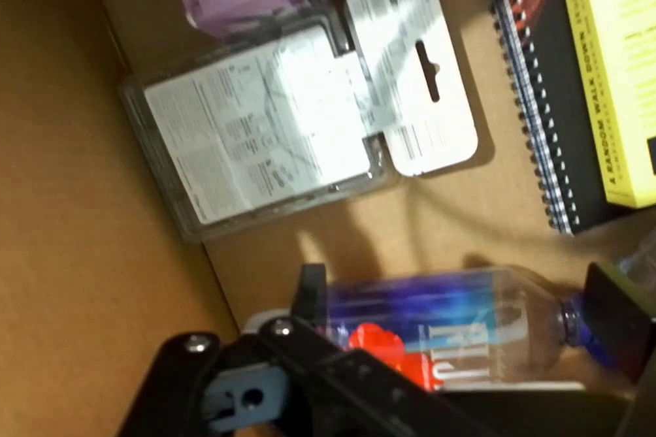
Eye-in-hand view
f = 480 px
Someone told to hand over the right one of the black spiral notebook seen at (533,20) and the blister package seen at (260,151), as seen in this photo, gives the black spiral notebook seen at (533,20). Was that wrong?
no
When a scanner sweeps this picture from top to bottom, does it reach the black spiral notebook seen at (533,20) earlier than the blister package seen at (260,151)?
yes
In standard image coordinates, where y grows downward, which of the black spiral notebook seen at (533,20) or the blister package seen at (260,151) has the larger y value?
the blister package
